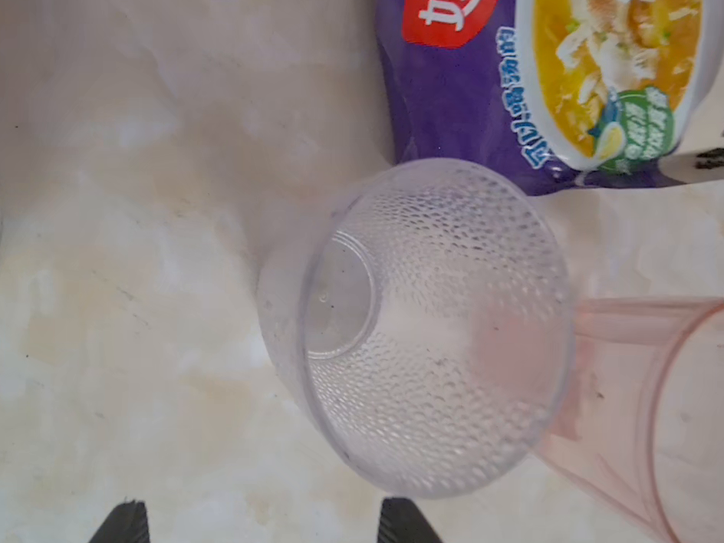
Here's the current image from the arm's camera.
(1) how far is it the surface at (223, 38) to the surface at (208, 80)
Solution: Roughly 16 mm.
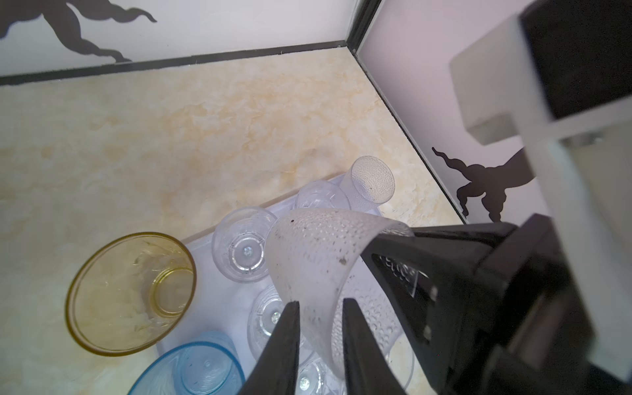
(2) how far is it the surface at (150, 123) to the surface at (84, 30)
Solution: Roughly 167 mm.
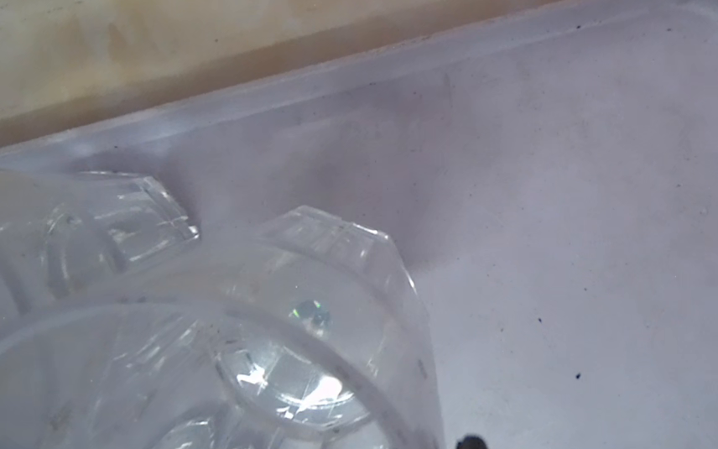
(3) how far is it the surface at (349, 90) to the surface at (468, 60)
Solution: Roughly 44 mm.
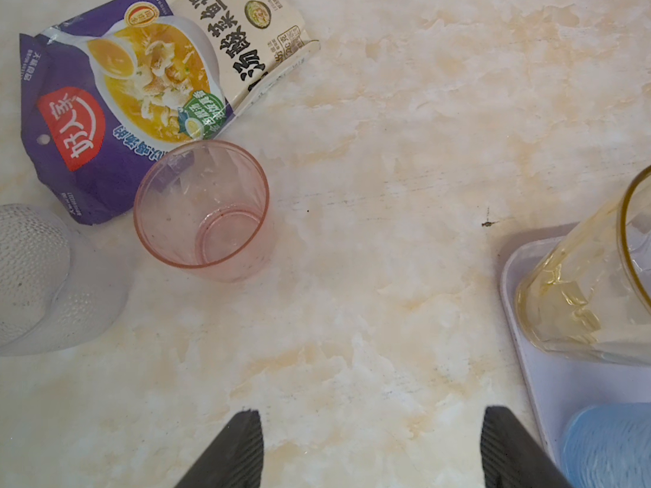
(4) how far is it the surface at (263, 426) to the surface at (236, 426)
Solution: Roughly 194 mm.
